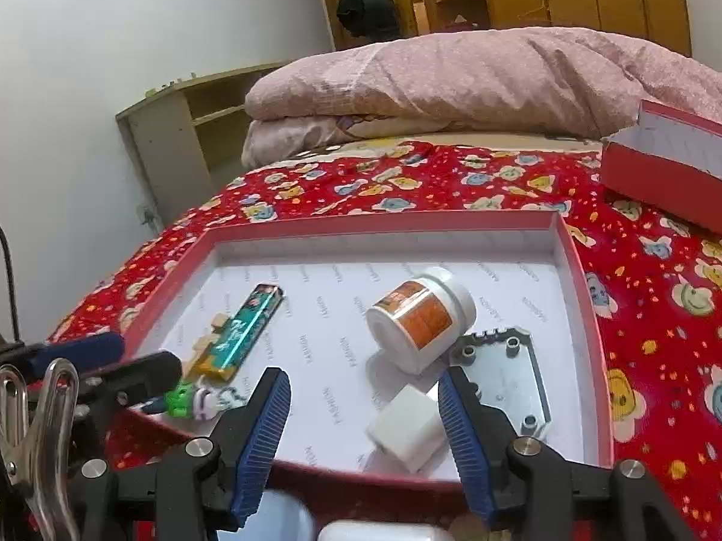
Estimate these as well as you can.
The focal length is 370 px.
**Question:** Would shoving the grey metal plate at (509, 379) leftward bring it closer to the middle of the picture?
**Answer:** yes

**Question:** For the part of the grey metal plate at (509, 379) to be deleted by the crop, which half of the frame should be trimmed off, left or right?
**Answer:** right

